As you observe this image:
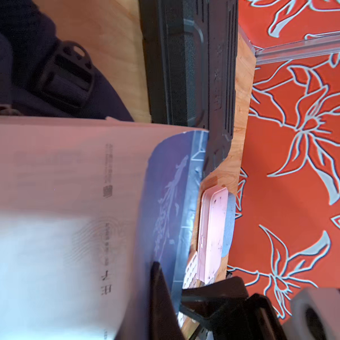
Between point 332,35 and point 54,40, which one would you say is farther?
point 332,35

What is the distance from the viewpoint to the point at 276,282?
0.699 metres

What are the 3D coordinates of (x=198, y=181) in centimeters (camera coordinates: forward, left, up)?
(11.4, -1.6, -0.6)

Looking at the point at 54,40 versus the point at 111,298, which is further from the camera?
the point at 54,40

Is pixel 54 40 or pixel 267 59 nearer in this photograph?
pixel 54 40

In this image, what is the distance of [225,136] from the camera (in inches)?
12.14

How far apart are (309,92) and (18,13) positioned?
72.5cm

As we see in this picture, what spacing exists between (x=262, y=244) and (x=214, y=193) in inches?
16.19

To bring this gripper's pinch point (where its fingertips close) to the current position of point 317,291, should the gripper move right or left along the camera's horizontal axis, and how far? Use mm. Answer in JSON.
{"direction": "right", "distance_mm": 108}

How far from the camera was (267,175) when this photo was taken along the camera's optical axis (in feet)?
2.251

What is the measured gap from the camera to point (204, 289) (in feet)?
0.644

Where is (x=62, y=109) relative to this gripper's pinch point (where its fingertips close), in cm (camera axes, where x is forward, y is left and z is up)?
(2.2, 5.9, 8.5)

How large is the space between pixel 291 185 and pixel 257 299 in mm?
536

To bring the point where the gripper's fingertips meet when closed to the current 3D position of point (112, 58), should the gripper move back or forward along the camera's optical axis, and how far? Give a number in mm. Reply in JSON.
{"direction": "forward", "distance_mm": 99}

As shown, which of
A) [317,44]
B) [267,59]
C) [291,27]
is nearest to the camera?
[291,27]

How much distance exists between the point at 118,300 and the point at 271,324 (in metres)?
0.183

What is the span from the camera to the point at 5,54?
79 mm

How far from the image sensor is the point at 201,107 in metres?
0.231

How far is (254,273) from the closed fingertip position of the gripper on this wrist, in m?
0.774

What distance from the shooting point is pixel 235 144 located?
565 mm

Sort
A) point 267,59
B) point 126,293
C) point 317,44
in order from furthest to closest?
point 267,59 → point 317,44 → point 126,293

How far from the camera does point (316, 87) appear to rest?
1.953 ft

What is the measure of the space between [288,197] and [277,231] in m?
0.113

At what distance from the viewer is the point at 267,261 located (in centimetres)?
71.0

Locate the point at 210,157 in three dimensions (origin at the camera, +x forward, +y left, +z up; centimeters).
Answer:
(27.2, -5.5, 1.7)

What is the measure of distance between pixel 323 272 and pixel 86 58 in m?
0.793

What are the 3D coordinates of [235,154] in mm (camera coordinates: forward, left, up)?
(584, -188, 43)
